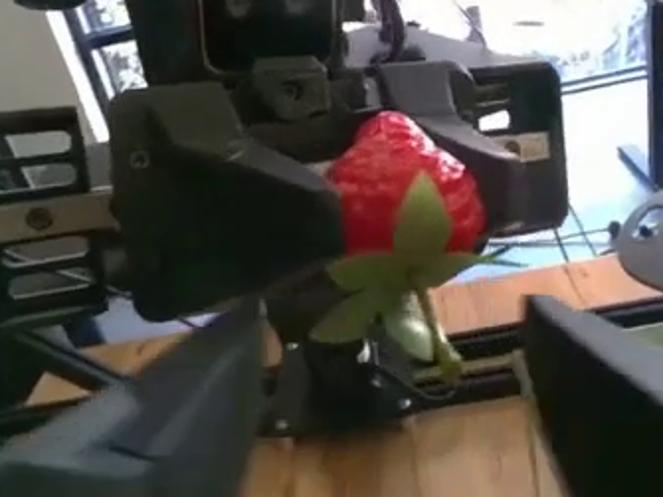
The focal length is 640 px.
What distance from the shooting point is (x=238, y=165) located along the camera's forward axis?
0.13m

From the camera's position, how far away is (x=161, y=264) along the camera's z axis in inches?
6.31

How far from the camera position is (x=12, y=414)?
2.152 feet

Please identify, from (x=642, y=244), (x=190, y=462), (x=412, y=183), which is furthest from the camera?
(x=642, y=244)

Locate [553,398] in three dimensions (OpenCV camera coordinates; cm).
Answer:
(3.3, 2.2, 9.5)

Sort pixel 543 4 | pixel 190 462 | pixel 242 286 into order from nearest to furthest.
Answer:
1. pixel 190 462
2. pixel 242 286
3. pixel 543 4

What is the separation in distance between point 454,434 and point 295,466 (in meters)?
0.13

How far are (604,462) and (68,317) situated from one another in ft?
0.46

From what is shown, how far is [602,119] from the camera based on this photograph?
309.8 cm

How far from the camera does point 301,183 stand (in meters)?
0.12

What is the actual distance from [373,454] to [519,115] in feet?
1.27

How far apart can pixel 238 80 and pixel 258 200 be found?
8.3 centimetres

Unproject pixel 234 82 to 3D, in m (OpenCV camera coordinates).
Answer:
(-0.030, -0.052, 0.198)

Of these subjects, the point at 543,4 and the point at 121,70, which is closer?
the point at 543,4

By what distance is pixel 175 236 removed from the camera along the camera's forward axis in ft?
0.52

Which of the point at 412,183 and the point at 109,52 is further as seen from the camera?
the point at 109,52

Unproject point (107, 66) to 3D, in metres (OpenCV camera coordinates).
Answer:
(-1.258, -1.028, 3.573)

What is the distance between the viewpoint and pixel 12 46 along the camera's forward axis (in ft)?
10.49

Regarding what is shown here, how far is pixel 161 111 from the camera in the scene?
15.0 cm

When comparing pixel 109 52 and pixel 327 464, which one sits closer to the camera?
pixel 327 464

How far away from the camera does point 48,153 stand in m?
0.18

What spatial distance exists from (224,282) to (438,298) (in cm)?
56.6

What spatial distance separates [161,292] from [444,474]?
40.1 centimetres
